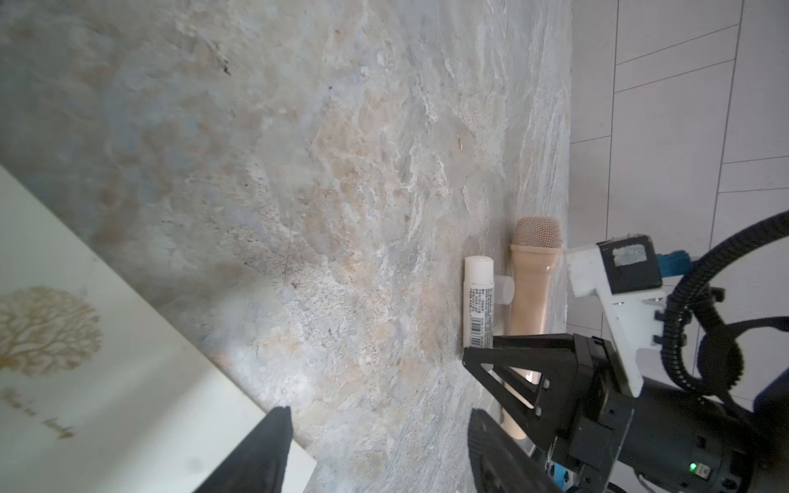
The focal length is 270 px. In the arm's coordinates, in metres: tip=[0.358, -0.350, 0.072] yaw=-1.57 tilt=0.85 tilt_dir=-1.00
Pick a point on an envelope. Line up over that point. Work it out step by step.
Envelope: pixel (128, 384)
Where the gripper would land: (293, 367)
Offset right in the image ~ -0.060 m
Offset up in the image ~ 0.012 m (measured parallel to the ground, though from here the point appears below the landing spot)
Image right, in the arm's axes = (cos(yaw), sin(yaw)) = (cos(-1.57), sin(-1.57)) = (0.001, -1.000)
Image up, in the arm's axes = (-sin(yaw), cos(yaw)) = (1.000, 0.001)
Move = offset right * image right + offset up * image up = -0.060 * (0.001, -1.000) + 0.012 * (1.000, 0.001) = (0.012, 0.060) m
Target = tip + move = (0.358, -0.350) + (0.012, 0.060) = (0.370, -0.290) m
Length of the move = sqrt(0.012**2 + 0.060**2) = 0.061 m
Already lined up (within 0.02 m)? 0.061 >= 0.02, so no
